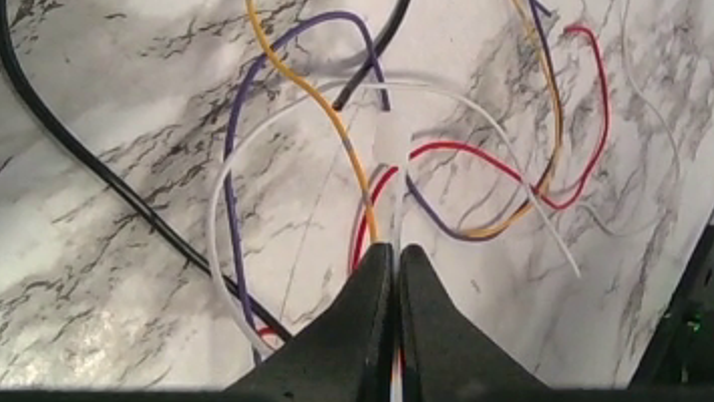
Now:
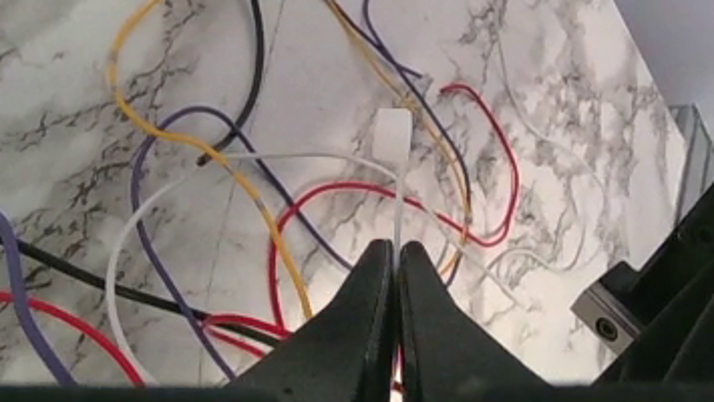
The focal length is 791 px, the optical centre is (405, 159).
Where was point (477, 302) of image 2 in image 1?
[537, 254]
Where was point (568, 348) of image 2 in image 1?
[600, 308]
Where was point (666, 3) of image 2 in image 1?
out of view
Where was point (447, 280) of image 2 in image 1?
[517, 232]
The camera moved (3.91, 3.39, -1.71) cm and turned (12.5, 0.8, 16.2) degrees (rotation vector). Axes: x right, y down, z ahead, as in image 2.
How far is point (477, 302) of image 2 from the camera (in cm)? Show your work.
In image 1: (537, 254)
Lens distortion: small
Without the rotation = (537, 254) rotated by (-12.5, -0.8, -16.2) degrees = (579, 392)
Parallax in x = 579 - 477 = 102 px
Pixels from centre = 579 - 405 = 174 px
Depth = (focal length × move right - pixels from centre × move ahead) / parallax = (791 × 3.91 - 174 × (-1.71)) / 102 = (3092.81 - (-297.54)) / 102 = 3390.35 / 102 = 33.2 cm
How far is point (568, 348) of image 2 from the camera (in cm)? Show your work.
In image 1: (600, 308)
Lens distortion: small
Without the rotation = (600, 308) rotated by (-12.5, -0.8, -16.2) degrees = (661, 430)
Parallax in x = 661 - 568 = 93 px
Pixels from centre = 661 - 405 = 256 px
Depth = (focal length × move right - pixels from centre × move ahead) / parallax = (791 × 3.91 - 256 × (-1.71)) / 93 = (3092.81 - (-437.76)) / 93 = 3530.57 / 93 = 38.0 cm
